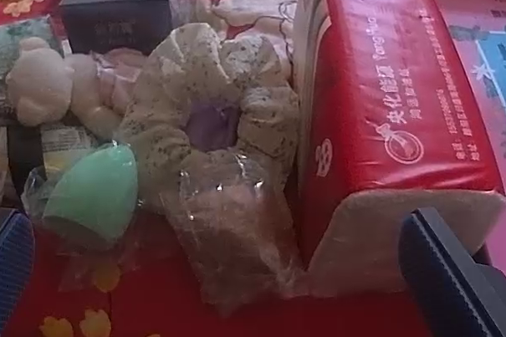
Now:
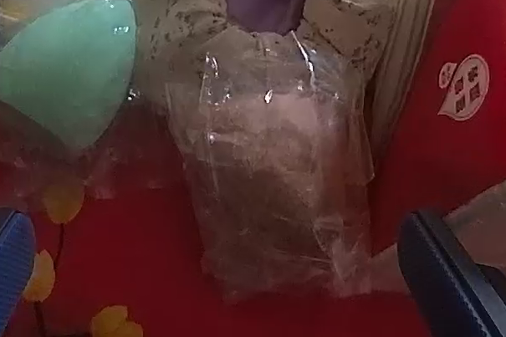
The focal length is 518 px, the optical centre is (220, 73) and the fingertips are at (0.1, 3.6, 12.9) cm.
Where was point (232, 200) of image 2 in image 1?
[208, 250]
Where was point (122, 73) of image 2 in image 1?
[132, 190]
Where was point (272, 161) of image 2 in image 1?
[227, 223]
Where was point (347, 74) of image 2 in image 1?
[269, 166]
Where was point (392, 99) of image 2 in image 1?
[303, 171]
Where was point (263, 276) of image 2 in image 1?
[238, 294]
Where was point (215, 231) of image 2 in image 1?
[204, 273]
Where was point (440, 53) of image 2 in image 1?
[315, 141]
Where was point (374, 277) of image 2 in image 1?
[308, 283]
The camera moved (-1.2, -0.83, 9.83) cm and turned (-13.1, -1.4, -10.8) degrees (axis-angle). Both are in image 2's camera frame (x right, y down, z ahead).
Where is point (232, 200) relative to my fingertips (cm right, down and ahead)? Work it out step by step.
Same point in image 1: (208, 250)
Lens distortion: too large to triangulate
Depth ~ 13.7 cm
Right of the camera = (x - centre x) * depth / focal length = (232 - 220) * 13.7 / 518 = 0.3 cm
Down from the camera = (y - centre y) * depth / focal length = (200 - 73) * 13.7 / 518 = 3.4 cm
Offset = (right, down, depth) - fingertips = (0.3, 3.4, 13.7) - (0.1, 3.6, 12.9) = (0.2, -0.2, 0.8) cm
Between the fingers? maybe
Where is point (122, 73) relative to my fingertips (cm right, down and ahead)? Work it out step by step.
Same point in image 1: (132, 190)
Lens distortion: too large to triangulate
Depth ~ 14.9 cm
Right of the camera = (x - centre x) * depth / focal length = (122 - 220) * 14.9 / 518 = -2.8 cm
Down from the camera = (y - centre y) * depth / focal length = (73 - 73) * 14.9 / 518 = 0.0 cm
Offset = (right, down, depth) - fingertips = (-2.8, 0.0, 14.9) - (0.1, 3.6, 12.9) = (-2.9, -3.6, 2.0) cm
Between the fingers? no
